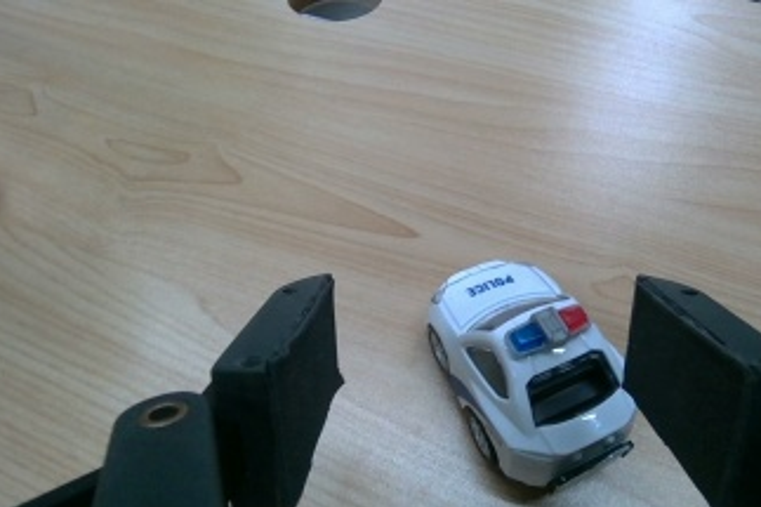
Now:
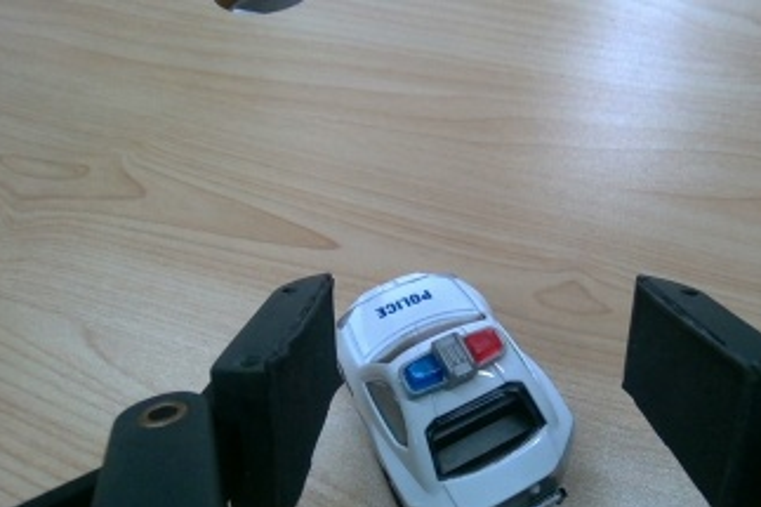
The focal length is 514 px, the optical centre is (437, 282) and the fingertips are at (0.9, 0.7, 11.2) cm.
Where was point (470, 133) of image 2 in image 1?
[528, 140]
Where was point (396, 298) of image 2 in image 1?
[483, 280]
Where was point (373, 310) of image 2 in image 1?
[464, 289]
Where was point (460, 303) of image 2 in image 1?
[539, 287]
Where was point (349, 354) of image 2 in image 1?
[448, 325]
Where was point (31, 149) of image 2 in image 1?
[135, 135]
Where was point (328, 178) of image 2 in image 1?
[405, 174]
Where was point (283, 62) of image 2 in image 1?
[358, 67]
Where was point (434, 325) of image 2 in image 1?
[520, 304]
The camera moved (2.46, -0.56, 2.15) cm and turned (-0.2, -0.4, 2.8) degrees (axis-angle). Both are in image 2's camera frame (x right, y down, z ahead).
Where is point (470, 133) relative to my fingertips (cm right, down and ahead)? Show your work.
In image 1: (528, 140)
Lens distortion: small
Without the rotation = (528, 140) rotated by (0.2, 0.4, -2.8) degrees = (525, 134)
Disparity in x = 525 - 470 = 55 px
Pixels from centre = 525 - 437 = 88 px
Depth = (focal length × move right - pixels from centre × move ahead) / disparity = (514 × 2.46 - 88 × 2.15) / 55 = (1264.44 - 189.2) / 55 = 1075.24 / 55 = 19.5 cm
Right of the camera = (x - centre x) × depth / focal length = (470 - 437) × 19.5 / 514 = 1.3 cm
Down from the camera = (y - centre y) × depth / focal length = (133 - 282) × 19.5 / 514 = -5.7 cm
Offset = (right, down, depth) - fingertips = (1.3, -5.7, 19.5) - (0.9, 0.7, 11.2) = (0.4, -6.4, 8.3) cm
Is that point where the fingertips would close? no
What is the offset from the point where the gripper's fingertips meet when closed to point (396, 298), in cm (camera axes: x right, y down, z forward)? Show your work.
In image 1: (483, 280)
Lens distortion: small
Without the rotation = (483, 280) rotated by (0.2, 0.4, -2.8) degrees = (486, 276)
Disparity in x = 486 - 396 = 90 px
Pixels from centre = 486 - 437 = 49 px
Depth = (focal length × move right - pixels from centre × move ahead) / disparity = (514 × 2.46 - 49 × 2.15) / 90 = (1264.44 - 105.35) / 90 = 1159.09 / 90 = 12.9 cm
Right of the camera = (x - centre x) × depth / focal length = (396 - 437) × 12.9 / 514 = -1.0 cm
Down from the camera = (y - centre y) × depth / focal length = (298 - 282) × 12.9 / 514 = 0.4 cm
Offset = (right, down, depth) - fingertips = (-1.0, 0.4, 12.9) - (0.9, 0.7, 11.2) = (-1.9, -0.3, 1.7) cm
Is that point where the fingertips would close? no
